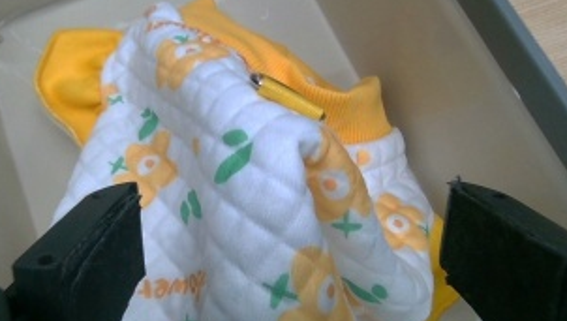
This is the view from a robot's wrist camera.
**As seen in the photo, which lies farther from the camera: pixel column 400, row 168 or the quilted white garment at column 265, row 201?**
Pixel column 400, row 168.

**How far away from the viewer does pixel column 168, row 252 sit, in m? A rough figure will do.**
Around 0.13 m.

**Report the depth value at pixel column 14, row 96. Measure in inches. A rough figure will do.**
Around 8 in.

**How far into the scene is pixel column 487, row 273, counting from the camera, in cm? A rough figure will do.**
Around 8 cm.

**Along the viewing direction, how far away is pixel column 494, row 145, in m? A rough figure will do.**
Around 0.15 m.

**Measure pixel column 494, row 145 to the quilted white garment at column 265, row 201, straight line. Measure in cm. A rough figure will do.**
Around 9 cm.

